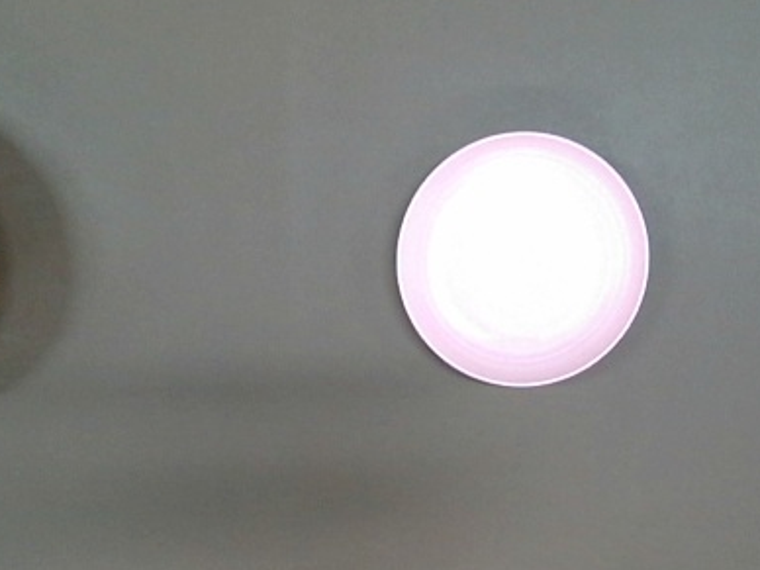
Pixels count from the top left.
Query: Would a gripper starting at the right edge of the image have less or more risk of hitting the pink plate located at (523, 261) than one at the left edge? Answer in JSON.
Result: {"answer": "more"}
Query: The pink plate located at (523, 261) would linger in the frame longest under a pan in which direction, right or left? Answer in JSON.
Result: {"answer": "right"}
